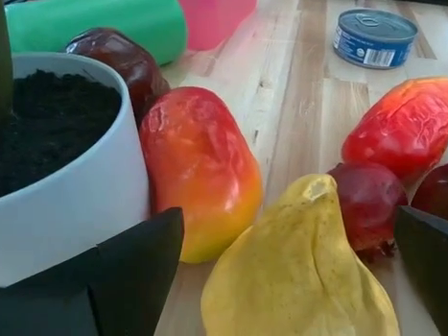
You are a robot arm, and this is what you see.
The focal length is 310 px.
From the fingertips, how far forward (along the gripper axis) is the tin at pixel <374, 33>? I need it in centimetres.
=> 25.7
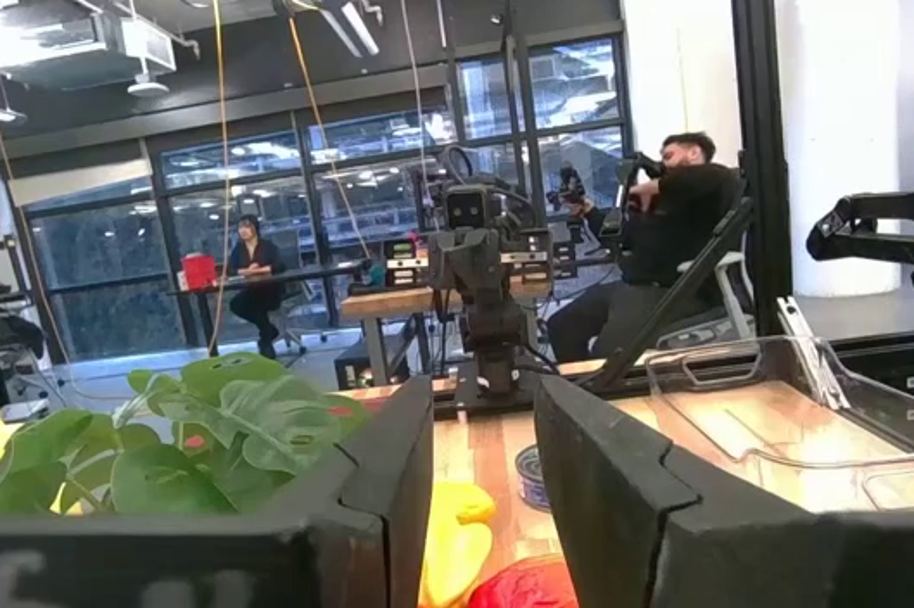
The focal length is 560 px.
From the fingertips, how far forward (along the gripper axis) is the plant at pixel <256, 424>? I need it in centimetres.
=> 10.1
